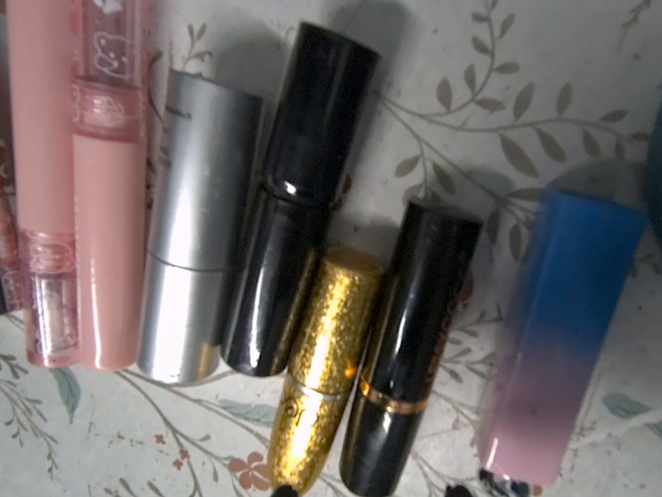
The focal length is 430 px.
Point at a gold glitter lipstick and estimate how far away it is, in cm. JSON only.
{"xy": [325, 367], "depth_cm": 11.6}
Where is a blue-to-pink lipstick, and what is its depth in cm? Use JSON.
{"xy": [560, 335], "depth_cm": 10.1}
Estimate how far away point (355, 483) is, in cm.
12.2
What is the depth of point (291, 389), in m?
0.120
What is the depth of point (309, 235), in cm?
10.8
